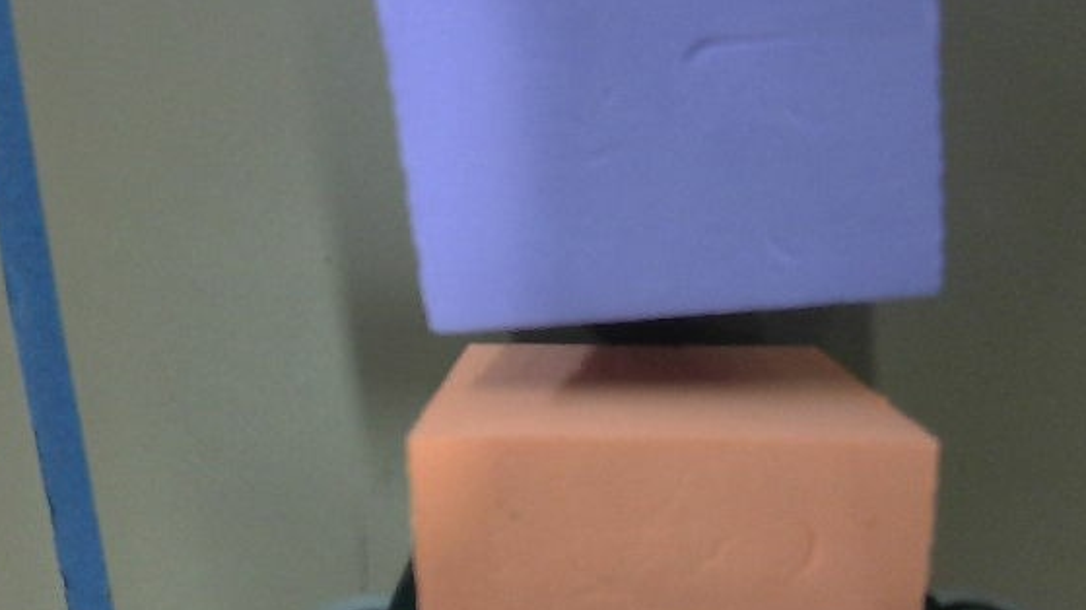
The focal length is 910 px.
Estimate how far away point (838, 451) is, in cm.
10.3
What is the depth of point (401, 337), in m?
0.17
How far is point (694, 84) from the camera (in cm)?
10.0
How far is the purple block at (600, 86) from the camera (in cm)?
9.9
